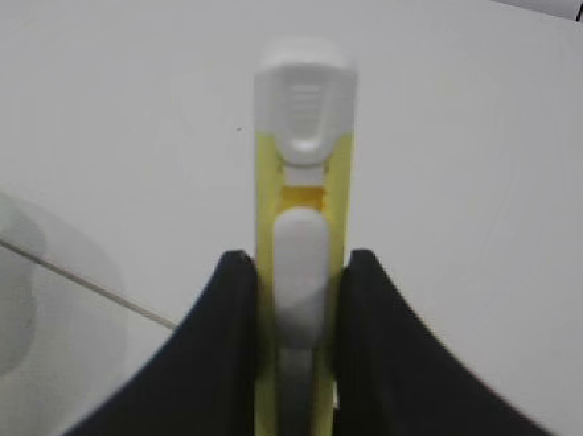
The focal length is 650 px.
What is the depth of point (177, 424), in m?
0.068
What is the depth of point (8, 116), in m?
0.449
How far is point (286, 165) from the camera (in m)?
0.094
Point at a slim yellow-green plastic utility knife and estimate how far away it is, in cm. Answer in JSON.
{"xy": [304, 85], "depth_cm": 8.9}
